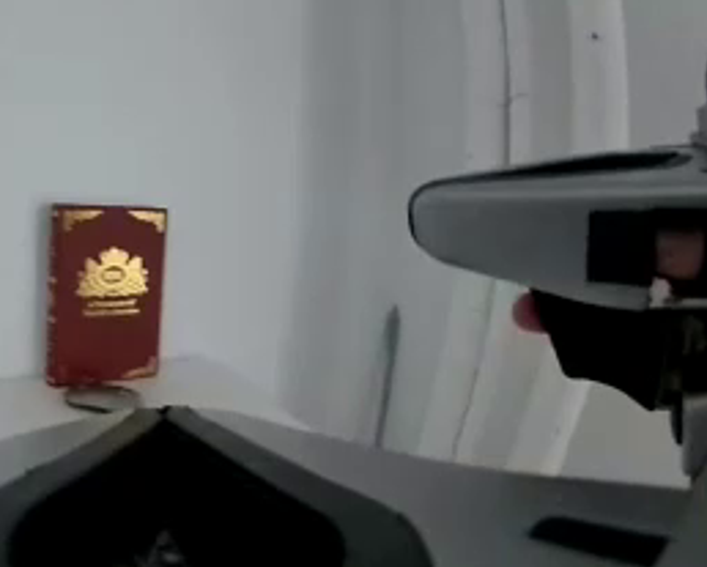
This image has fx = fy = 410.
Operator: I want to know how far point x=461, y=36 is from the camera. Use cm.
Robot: It's about 91.2 centimetres away.
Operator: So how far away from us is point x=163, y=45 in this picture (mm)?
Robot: I'd say 539 millimetres.
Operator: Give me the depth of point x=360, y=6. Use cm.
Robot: Depth: 89.3 centimetres.
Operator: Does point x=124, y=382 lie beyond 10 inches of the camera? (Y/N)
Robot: Y
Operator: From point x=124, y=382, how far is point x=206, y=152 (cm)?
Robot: My estimate is 40.3 centimetres.
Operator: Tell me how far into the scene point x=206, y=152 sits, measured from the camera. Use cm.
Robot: Point x=206, y=152 sits about 64.6 centimetres away.
